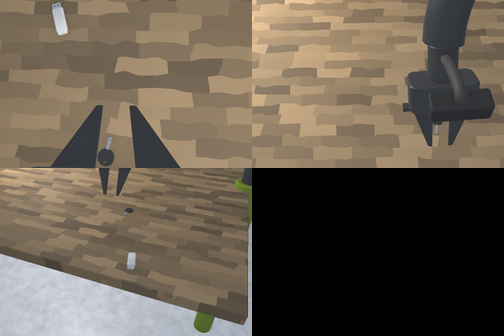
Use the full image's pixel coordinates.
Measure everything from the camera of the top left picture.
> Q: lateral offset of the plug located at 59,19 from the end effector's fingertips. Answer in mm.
left by 90 mm
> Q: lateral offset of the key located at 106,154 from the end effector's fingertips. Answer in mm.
left by 14 mm
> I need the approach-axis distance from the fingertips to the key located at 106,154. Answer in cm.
3.0 cm
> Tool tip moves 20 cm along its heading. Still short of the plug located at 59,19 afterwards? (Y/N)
N
